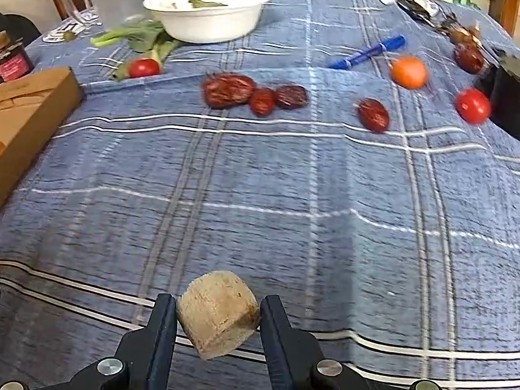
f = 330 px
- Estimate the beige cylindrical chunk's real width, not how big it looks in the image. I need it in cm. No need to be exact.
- ~3 cm
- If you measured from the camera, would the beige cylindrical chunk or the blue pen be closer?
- the beige cylindrical chunk
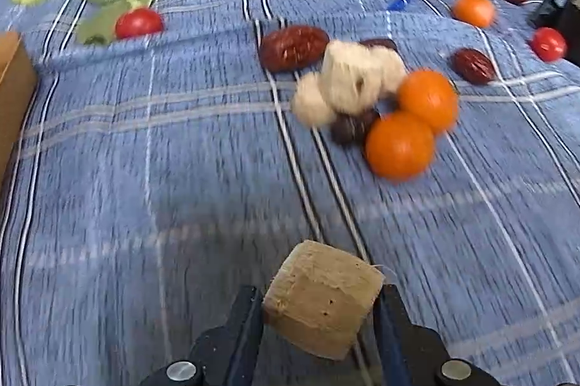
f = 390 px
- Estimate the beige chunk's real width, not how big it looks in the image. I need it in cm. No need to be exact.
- ~3 cm
